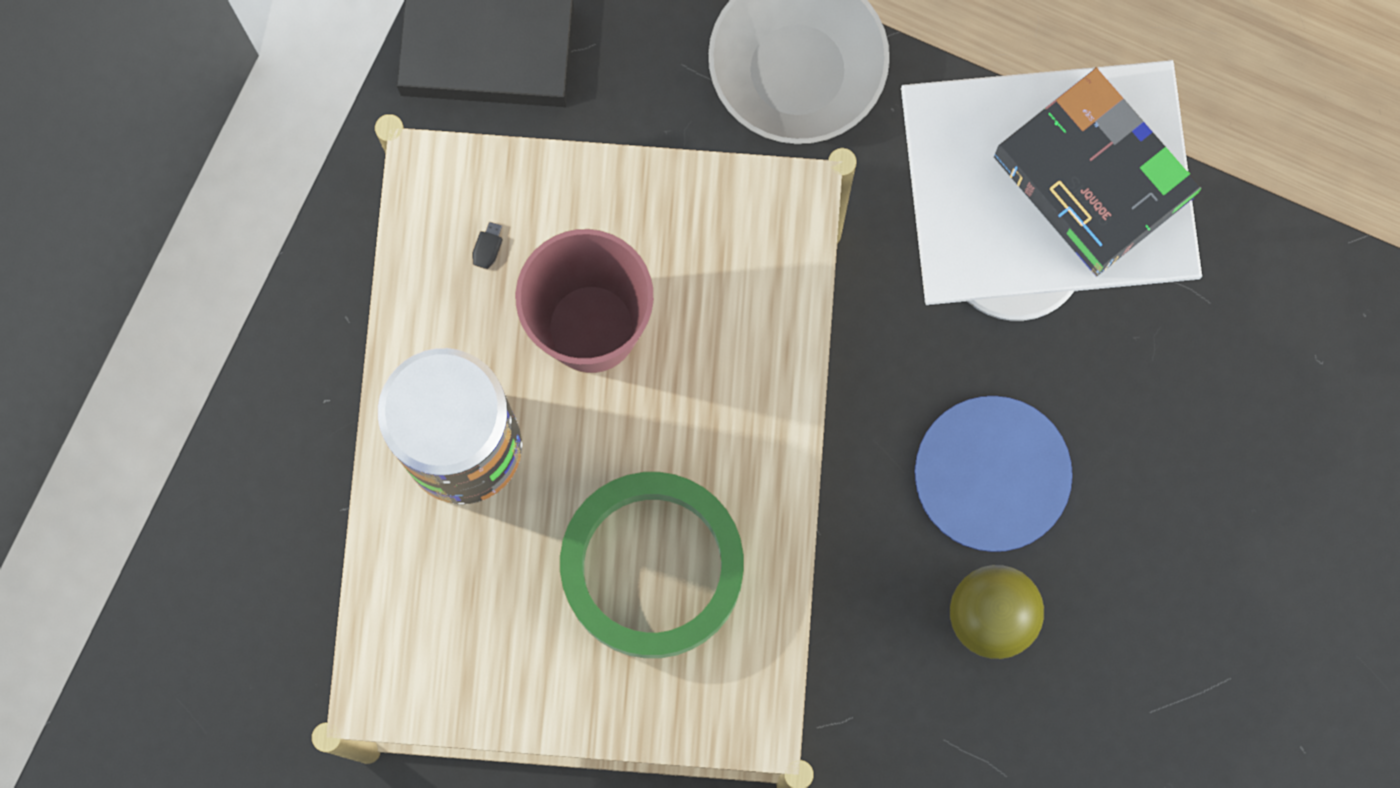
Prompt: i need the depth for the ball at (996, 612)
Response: 1.56 metres

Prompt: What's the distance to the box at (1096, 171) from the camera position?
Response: 1.46 metres

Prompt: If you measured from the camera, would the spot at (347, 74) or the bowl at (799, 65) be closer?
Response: The bowl at (799, 65)

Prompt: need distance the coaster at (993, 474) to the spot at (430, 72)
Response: 0.44 metres

